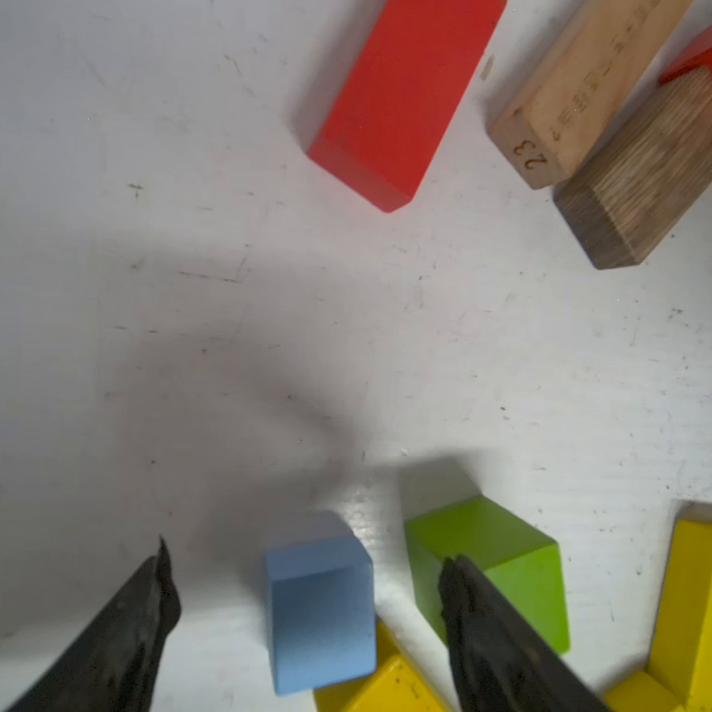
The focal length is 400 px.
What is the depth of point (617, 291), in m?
0.140
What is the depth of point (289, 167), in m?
0.112
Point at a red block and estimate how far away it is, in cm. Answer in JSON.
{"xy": [375, 144], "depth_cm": 10.2}
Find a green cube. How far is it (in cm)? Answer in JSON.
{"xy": [470, 527], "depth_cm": 11.8}
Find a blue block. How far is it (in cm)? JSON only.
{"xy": [320, 574], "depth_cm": 10.6}
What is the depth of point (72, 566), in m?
0.105
